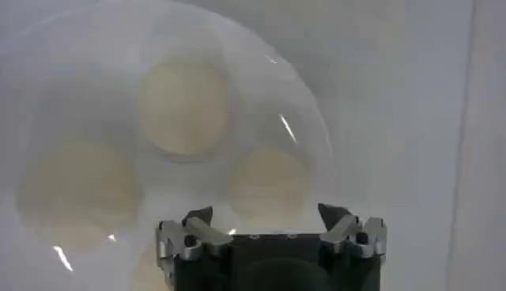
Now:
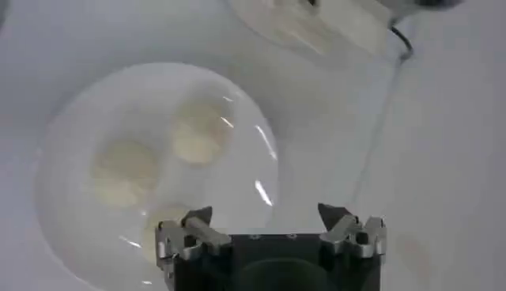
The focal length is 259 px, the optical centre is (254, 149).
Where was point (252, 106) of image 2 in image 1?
[262, 44]
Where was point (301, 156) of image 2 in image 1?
[362, 116]
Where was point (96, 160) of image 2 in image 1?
[34, 178]
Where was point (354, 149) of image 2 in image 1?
[443, 91]
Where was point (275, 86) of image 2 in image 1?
[294, 16]
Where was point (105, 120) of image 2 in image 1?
[33, 113]
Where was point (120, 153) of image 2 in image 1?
[71, 160]
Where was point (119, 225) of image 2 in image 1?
[96, 274]
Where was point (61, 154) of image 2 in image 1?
out of view
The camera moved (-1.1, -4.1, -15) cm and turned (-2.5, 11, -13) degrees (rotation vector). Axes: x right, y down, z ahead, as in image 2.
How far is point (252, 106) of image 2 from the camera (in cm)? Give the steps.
In image 1: (262, 44)
Lens distortion: small
With the camera's turn undone = (262, 44) rotated by (2.5, -11, 13) degrees = (237, 29)
Parallax in y = 29 - 106 = -77 px
Pixels from centre = 29 - 149 = -120 px
Depth = (focal length * move down - pixels from centre * move ahead) / parallax = (259 * (-4.1) - (-120) * (-15)) / (-77) = (-1061.9 - 1800) / (-77) = -2861.9 / (-77) = 37.2 cm
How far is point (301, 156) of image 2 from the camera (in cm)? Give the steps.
In image 1: (362, 116)
Lens distortion: small
With the camera's turn undone = (362, 116) rotated by (2.5, -11, 13) degrees = (314, 125)
Parallax in y = 125 - 156 = -31 px
Pixels from centre = 125 - 149 = -24 px
Depth = (focal length * move down - pixels from centre * move ahead) / parallax = (259 * (-4.1) - (-24) * (-15)) / (-31) = (-1061.9 - 360) / (-31) = -1421.9 / (-31) = 45.9 cm
